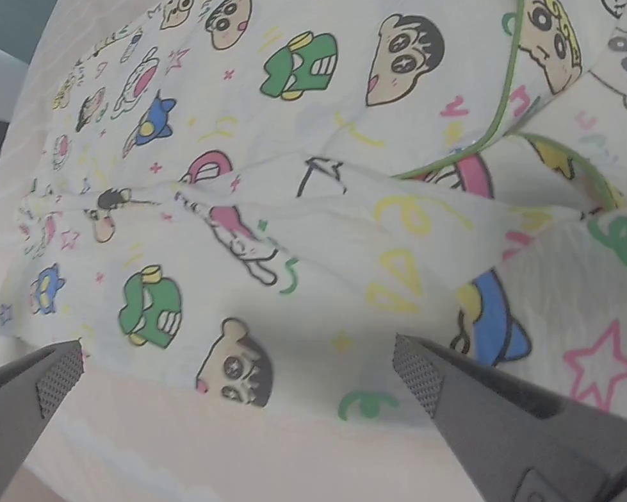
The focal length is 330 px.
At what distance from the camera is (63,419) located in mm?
199

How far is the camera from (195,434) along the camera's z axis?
0.15 metres

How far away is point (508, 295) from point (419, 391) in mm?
42

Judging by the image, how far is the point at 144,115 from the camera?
0.21m

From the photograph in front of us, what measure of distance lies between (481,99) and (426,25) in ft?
0.15

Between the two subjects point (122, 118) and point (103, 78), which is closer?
point (122, 118)

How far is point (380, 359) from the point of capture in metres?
0.12

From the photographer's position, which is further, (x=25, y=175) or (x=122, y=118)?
(x=25, y=175)

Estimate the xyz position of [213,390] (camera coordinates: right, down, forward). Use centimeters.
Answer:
(-4.3, 6.5, 14.7)

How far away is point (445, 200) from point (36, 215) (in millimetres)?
322

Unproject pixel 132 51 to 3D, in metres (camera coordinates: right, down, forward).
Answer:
(-0.165, -0.185, 0.243)

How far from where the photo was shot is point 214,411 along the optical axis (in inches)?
5.94

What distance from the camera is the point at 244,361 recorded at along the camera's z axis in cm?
14.3

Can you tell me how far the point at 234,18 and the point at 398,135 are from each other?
0.16 metres

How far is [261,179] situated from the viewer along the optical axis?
0.14 m

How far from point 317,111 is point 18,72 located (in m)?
2.46

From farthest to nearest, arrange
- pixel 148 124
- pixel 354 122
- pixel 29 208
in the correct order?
pixel 29 208
pixel 148 124
pixel 354 122

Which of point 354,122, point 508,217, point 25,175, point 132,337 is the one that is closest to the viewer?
point 508,217

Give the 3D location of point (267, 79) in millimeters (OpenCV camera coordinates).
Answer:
(-24, -99, 176)

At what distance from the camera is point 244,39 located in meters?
0.19

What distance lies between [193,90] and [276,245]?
13.5 cm

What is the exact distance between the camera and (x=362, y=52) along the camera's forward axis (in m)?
0.15

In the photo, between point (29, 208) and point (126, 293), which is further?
point (29, 208)
